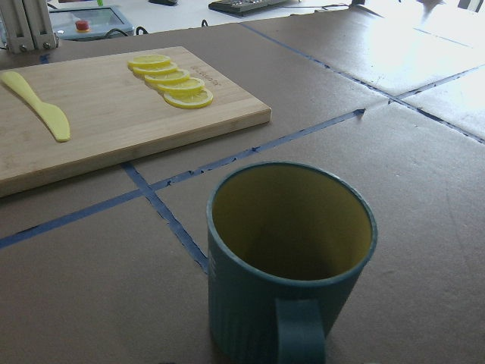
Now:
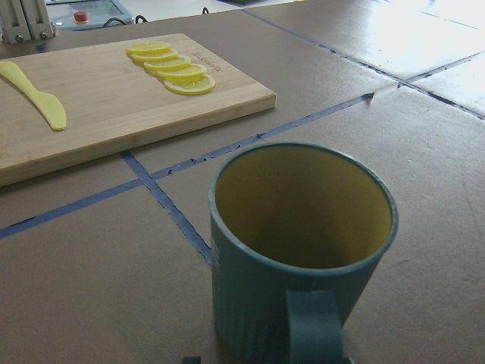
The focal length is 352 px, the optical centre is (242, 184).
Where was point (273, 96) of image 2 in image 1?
[269, 111]
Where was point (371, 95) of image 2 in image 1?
[363, 110]
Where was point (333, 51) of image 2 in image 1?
[327, 67]
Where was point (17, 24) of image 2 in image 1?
[22, 35]
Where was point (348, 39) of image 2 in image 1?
[342, 55]
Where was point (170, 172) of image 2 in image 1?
[168, 183]
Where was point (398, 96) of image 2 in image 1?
[388, 112]
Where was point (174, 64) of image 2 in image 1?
[174, 77]
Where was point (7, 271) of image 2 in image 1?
[13, 277]
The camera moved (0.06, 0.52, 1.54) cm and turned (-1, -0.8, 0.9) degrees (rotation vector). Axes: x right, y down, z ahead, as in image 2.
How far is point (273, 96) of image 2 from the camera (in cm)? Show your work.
In image 1: (269, 111)
Lens distortion: small
With the camera's turn undone = (269, 111) rotated by (1, 0.8, -0.9) degrees = (273, 104)
Disparity in y = 104 - 96 = 8 px, too small to triangulate
Estimated depth ≈ 41.0 cm
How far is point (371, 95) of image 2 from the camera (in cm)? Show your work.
In image 1: (363, 110)
Lens distortion: small
With the camera's turn undone = (363, 110) rotated by (1, 0.8, -0.9) degrees = (368, 101)
Disparity in y = 101 - 95 = 6 px, too small to triangulate
Estimated depth ≈ 46.5 cm
